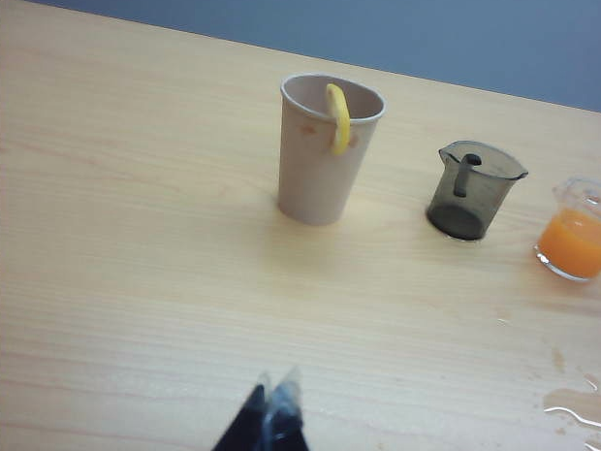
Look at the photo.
camera-to-point (191,217) distance (centimetres) = 32.0
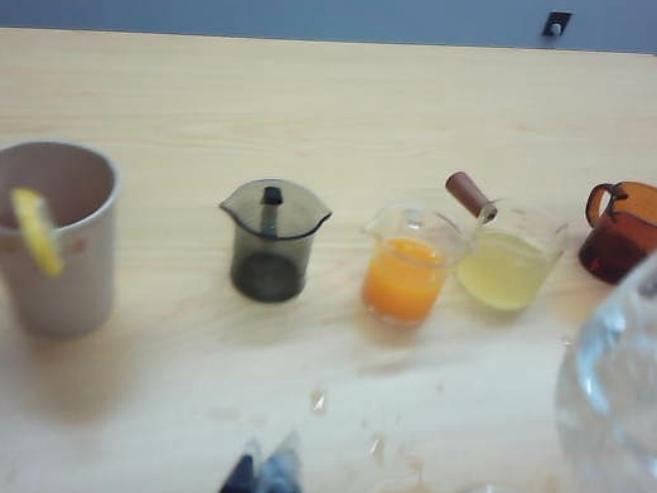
camera-to-point (454,39) distance (centimetres) = 202.7
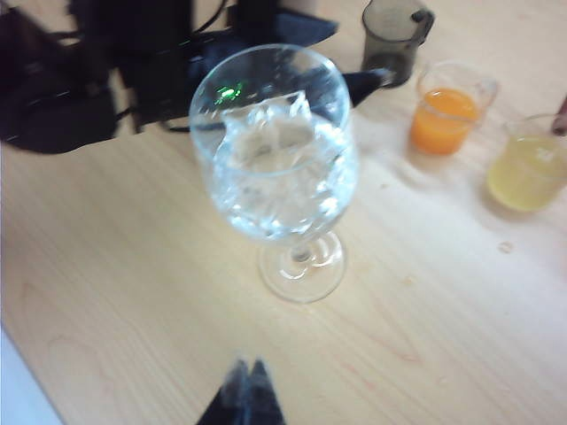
camera-to-point (255,67) distance (centimetres) = 18.6
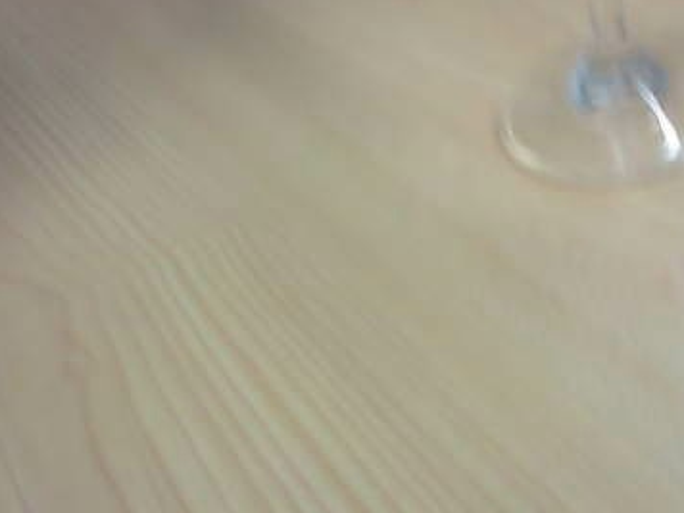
camera-to-point (617,329) distance (centimetres) = 20.7
